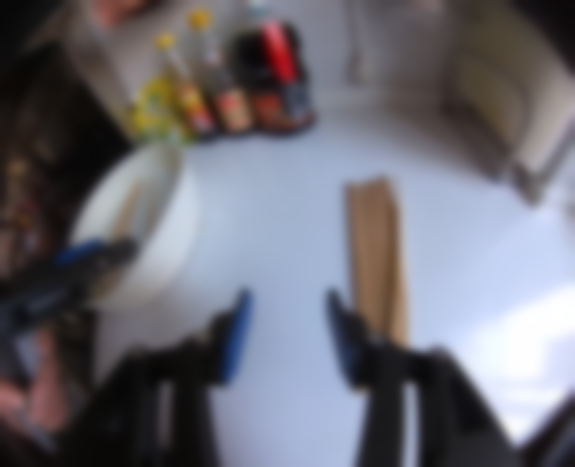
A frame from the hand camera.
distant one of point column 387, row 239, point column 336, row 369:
Point column 387, row 239
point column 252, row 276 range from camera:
23.9cm
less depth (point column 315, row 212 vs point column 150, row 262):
Point column 150, row 262
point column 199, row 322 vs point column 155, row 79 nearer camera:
Point column 199, row 322
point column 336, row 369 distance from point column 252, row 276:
13.1cm
